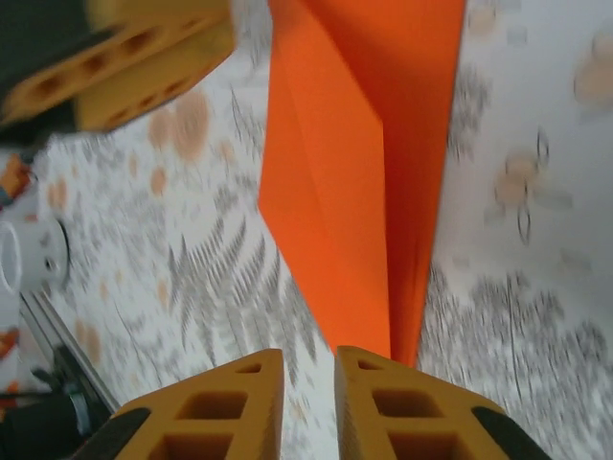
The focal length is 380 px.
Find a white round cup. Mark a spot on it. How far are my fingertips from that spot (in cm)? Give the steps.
Where the fingertips would meet: at (309, 366), depth ≈ 9.4 cm
White round cup: at (33, 246), depth ≈ 40.0 cm
Forward = object depth − fingertip depth = 40.0 − 9.4 = 30.6 cm
Right of the fingertips ≈ -29.4 cm
Down from the fingertips ≈ -1.5 cm
Straight-line distance = √(forward² + right² + down²) = √(30.6² + (-29.4)² + (-1.5)²) = 42.5 cm
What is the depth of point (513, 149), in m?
0.119
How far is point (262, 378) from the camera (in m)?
0.075
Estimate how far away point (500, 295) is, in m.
0.123
